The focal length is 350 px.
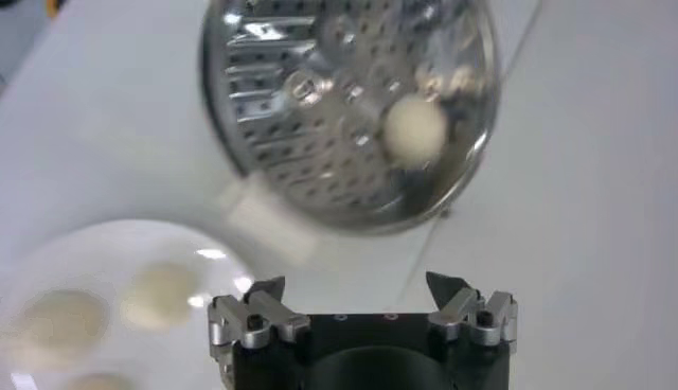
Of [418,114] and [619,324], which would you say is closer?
[418,114]

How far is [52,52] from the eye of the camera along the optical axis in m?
0.376

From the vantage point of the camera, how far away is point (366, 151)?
0.387 metres

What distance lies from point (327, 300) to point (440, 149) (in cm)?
29.4

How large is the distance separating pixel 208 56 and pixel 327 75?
0.121 meters

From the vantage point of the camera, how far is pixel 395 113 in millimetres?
383

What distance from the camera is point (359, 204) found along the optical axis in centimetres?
39.4

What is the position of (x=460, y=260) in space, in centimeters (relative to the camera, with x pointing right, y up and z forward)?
(22.0, -10.8, 64.5)

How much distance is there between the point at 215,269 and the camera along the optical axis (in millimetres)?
453

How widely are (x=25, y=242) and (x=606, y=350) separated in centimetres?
116.7

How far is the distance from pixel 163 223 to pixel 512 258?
24.72 inches

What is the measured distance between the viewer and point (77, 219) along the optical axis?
397 mm

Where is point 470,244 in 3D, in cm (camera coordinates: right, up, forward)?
(24.2, -8.0, 65.2)

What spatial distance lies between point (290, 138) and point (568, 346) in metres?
0.831

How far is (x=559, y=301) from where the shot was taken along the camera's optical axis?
768 millimetres

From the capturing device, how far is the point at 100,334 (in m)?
0.412

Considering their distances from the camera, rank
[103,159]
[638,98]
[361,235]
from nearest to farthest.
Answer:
[361,235] → [103,159] → [638,98]

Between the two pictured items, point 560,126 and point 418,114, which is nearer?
point 418,114

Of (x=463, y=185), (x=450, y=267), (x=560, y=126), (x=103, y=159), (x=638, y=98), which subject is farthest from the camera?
(x=638, y=98)

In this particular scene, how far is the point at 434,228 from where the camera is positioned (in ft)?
2.030

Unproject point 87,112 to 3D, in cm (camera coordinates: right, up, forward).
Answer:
(-28.9, 10.1, 39.3)

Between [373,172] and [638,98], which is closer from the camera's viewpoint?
[373,172]

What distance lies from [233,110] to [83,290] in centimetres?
28.6
